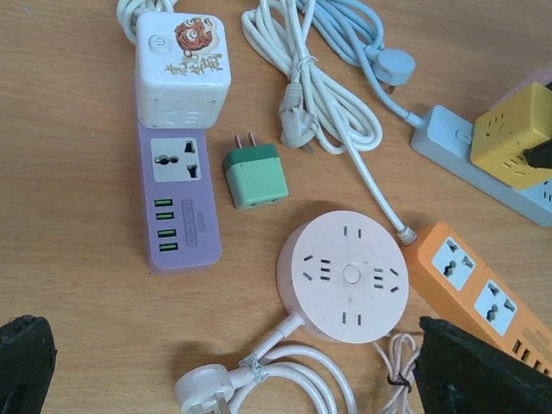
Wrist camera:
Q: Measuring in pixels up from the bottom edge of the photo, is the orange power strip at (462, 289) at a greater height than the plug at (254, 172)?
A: no
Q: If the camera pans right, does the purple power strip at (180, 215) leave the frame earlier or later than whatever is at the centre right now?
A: earlier
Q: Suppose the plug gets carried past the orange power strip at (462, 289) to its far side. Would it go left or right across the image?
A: right
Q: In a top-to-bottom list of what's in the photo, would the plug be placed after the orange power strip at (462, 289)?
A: no
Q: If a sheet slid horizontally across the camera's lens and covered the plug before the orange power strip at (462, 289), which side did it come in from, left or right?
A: left
